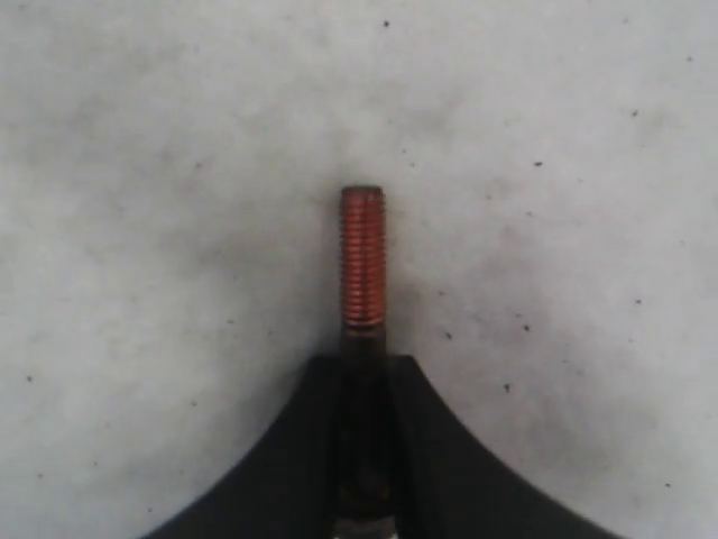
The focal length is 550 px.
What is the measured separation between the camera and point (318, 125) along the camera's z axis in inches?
4.14

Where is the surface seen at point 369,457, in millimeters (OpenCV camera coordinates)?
(2, 42, 109)

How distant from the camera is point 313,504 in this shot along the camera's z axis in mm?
67

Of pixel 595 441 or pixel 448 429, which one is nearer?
pixel 448 429

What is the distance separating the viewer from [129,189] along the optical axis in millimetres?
99

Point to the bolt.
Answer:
[362, 256]

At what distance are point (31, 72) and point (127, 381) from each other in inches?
2.29

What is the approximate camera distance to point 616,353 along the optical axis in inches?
5.37

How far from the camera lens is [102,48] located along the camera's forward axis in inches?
3.67

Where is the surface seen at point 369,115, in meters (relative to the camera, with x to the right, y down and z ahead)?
(0.002, -0.025, 0.107)

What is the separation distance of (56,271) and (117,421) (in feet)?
0.106

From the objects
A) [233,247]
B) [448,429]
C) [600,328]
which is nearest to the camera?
[448,429]

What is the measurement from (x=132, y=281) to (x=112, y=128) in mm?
28

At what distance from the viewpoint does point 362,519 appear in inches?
4.36

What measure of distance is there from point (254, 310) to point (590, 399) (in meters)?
0.087

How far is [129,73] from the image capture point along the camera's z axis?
95 millimetres

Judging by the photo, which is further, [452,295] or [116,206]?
[452,295]

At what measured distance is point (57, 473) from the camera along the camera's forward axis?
0.356 feet
